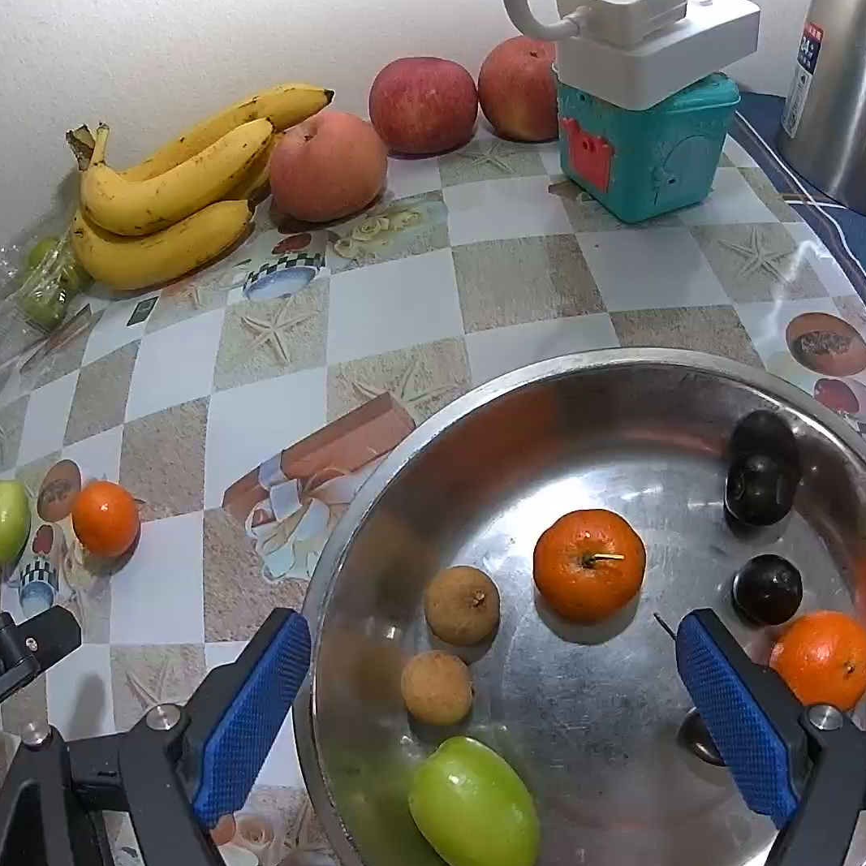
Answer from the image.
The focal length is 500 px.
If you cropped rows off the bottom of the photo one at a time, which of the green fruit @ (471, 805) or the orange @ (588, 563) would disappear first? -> The green fruit.
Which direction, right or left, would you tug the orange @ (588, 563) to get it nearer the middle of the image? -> Left.
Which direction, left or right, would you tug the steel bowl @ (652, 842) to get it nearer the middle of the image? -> Left.
